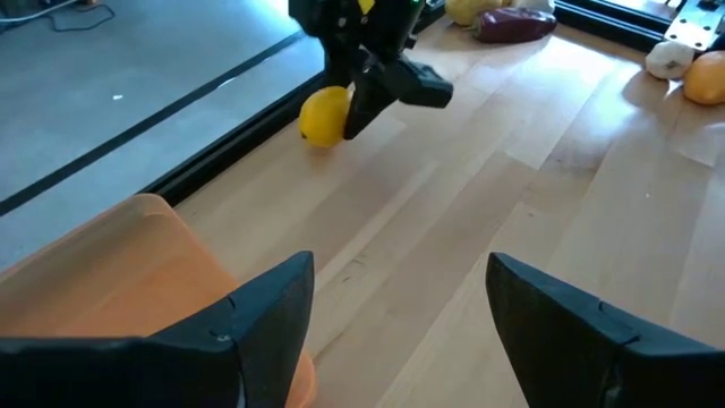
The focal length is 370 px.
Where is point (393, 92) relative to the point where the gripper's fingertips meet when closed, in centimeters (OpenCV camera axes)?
(1.1, -10.6, 16.6)

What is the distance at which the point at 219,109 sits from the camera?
1.681 metres

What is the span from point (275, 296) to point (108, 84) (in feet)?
7.195

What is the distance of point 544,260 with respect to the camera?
309 mm

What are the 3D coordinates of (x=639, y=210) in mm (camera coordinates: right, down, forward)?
(258, 2, 343)

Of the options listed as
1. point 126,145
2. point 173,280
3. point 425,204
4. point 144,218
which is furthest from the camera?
point 126,145

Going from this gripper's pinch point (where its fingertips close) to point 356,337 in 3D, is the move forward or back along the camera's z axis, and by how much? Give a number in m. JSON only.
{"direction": "forward", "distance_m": 0.157}

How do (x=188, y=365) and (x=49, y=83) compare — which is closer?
(x=188, y=365)

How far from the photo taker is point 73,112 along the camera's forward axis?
1.651 m

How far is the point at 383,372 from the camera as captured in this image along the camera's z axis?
0.253 meters

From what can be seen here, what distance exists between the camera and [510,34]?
502 mm

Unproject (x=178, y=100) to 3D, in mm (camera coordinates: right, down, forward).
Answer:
(-882, -506, 1719)

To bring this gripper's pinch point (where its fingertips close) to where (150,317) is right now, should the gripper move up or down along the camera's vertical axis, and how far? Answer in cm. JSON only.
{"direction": "down", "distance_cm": 6.3}

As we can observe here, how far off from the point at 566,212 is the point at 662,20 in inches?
15.74

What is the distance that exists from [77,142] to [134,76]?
0.470m

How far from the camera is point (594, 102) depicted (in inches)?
17.20

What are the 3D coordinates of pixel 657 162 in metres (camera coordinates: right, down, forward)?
(0.305, -0.047, 0.380)

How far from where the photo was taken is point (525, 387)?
8.6 centimetres

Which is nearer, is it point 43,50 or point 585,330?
point 585,330

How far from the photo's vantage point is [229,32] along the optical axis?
207.5 centimetres

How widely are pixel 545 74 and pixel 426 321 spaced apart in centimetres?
37.0

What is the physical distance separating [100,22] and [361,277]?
263.4cm

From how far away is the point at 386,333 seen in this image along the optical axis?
0.883 feet

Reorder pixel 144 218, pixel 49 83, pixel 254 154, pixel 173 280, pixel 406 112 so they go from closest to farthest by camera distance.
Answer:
pixel 144 218
pixel 173 280
pixel 254 154
pixel 406 112
pixel 49 83

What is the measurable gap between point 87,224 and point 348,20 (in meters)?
0.235

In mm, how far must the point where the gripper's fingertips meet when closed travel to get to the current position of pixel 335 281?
190

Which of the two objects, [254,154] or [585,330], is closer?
[585,330]
